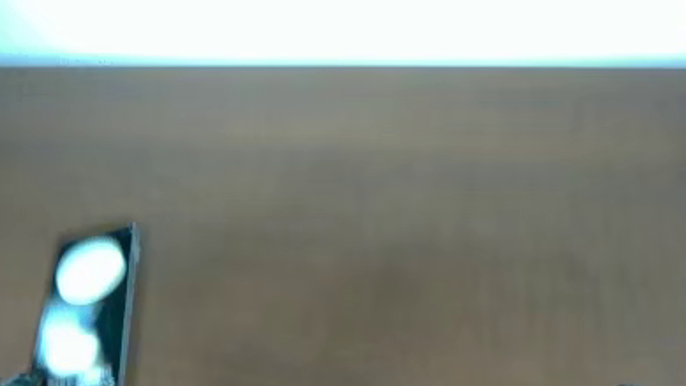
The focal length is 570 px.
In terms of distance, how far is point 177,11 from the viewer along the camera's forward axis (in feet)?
2.149

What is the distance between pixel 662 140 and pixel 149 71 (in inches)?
22.19

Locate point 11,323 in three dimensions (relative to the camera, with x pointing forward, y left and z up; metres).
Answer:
(0.443, 0.261, -0.103)

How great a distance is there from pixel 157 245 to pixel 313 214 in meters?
0.135

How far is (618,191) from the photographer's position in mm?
452

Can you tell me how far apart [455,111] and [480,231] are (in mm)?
156

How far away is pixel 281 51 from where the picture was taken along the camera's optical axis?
2.164 ft

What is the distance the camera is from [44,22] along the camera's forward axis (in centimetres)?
71.1

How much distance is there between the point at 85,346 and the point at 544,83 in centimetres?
47.1

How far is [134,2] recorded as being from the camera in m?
0.659

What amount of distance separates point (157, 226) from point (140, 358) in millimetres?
133

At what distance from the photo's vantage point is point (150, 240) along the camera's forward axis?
48.8 cm

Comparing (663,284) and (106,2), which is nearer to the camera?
(663,284)

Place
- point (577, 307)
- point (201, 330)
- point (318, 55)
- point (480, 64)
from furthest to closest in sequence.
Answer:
point (318, 55)
point (480, 64)
point (201, 330)
point (577, 307)

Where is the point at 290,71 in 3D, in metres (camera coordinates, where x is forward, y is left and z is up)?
(0.655, 0.061, 0.139)

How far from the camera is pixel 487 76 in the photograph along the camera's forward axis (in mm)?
589

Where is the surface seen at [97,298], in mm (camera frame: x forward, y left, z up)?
(442, 192, -83)

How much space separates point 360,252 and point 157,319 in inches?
6.34

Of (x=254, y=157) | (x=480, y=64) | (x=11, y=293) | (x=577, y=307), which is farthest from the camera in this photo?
(x=480, y=64)

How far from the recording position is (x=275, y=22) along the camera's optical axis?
0.633 metres

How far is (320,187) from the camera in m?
0.506

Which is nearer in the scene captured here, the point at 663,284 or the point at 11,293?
the point at 663,284
